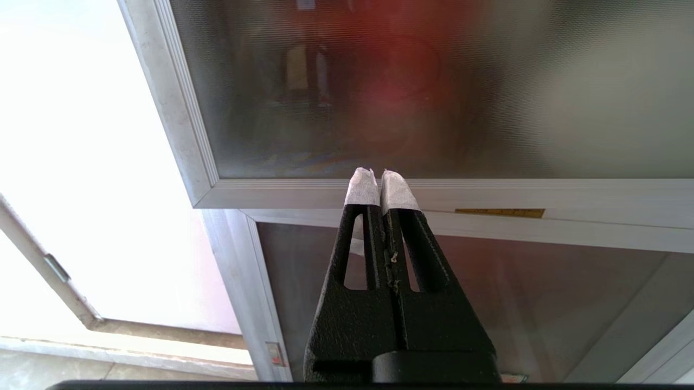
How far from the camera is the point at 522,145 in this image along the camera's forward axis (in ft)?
1.065

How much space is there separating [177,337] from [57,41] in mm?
849

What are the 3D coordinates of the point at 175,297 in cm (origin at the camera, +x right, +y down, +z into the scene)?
(-47.0, 27.5, 94.4)

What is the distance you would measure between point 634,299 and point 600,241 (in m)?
0.142

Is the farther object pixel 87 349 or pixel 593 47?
pixel 87 349

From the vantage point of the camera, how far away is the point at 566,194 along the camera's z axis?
339 millimetres

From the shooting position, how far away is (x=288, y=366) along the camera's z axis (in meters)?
0.639

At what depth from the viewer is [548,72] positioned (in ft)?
0.930

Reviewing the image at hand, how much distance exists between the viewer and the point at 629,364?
1.741 ft

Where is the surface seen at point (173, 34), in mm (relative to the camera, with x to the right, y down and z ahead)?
(-146, -135, 289)

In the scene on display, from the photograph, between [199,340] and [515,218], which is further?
[199,340]

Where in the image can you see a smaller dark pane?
(477, 293)

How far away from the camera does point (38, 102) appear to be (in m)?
0.613

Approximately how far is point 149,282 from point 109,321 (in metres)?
0.321

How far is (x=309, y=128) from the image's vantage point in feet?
1.116

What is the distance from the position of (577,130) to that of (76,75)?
2.361 ft

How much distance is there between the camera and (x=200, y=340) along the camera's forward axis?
1.046 metres

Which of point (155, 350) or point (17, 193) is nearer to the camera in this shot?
point (17, 193)
